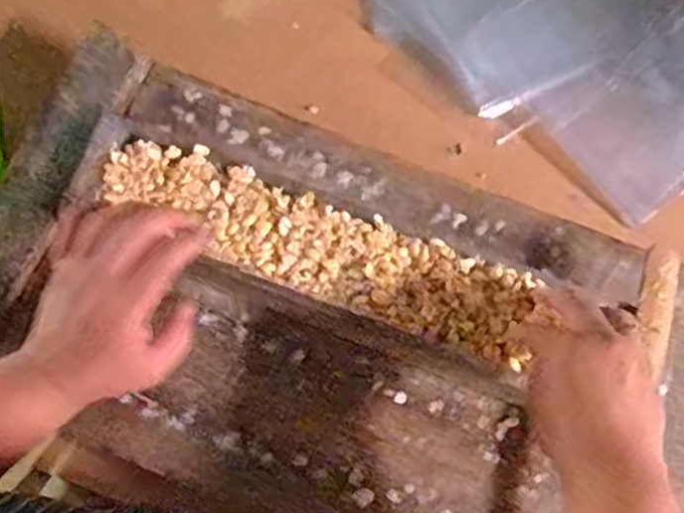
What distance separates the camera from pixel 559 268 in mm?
559

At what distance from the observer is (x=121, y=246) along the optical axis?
38.0cm

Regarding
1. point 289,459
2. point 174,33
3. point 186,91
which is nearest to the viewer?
point 289,459

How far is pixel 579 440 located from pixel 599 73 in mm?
386

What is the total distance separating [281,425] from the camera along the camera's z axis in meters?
0.478

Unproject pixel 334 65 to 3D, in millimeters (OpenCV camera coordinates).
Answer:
(-9, -167, 637)

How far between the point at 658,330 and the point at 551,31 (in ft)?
0.982

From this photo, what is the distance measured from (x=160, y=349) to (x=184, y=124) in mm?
217

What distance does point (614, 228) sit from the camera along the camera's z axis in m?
0.619

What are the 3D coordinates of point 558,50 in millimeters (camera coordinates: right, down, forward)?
(188, -179, 656)

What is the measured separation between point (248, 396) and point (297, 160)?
19.4cm

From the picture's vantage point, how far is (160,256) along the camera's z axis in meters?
0.384

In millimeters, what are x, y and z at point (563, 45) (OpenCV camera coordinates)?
(192, -183, 657)

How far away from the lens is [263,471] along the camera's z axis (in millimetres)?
461

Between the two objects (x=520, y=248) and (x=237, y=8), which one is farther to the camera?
(x=237, y=8)

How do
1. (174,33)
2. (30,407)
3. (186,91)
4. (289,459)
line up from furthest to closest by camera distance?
(174,33)
(186,91)
(289,459)
(30,407)

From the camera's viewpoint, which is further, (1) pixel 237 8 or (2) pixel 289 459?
(1) pixel 237 8

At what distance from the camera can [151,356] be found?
15.77 inches

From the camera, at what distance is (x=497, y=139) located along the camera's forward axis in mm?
639

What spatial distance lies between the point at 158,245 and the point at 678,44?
509 millimetres

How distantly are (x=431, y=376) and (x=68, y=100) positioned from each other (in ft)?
1.114

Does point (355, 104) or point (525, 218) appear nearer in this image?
point (525, 218)

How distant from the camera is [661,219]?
63.7cm
